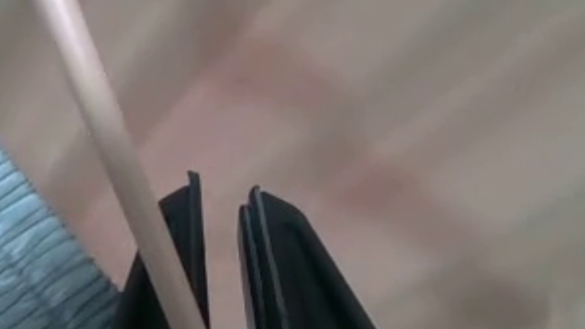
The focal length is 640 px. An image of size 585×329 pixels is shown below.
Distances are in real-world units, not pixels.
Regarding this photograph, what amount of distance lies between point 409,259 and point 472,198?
0.12m

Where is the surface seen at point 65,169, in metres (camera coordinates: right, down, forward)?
(-0.299, 0.005, 0.810)

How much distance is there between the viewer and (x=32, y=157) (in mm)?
815

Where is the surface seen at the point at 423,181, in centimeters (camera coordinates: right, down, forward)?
(14.4, 2.1, 75.6)

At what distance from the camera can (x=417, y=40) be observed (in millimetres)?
667

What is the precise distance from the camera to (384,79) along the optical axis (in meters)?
0.69

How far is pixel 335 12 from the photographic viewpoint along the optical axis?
0.66m

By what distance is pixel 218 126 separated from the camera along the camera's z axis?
0.75m

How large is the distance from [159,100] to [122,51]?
70 mm

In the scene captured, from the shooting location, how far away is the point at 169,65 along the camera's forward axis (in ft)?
2.33

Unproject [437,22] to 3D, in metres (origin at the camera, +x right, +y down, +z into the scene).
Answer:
(0.133, -0.132, 0.654)

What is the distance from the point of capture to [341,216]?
2.617 ft

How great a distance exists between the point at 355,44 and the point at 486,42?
0.397 ft

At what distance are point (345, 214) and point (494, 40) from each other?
0.839 feet

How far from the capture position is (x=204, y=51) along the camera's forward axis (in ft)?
2.29

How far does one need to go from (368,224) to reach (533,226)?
0.18 m

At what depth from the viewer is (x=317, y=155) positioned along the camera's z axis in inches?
29.61

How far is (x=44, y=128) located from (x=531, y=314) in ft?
2.12
